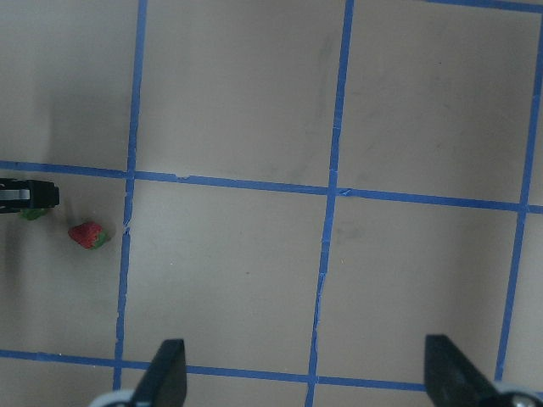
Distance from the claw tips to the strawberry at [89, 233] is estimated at 14.4 inches.
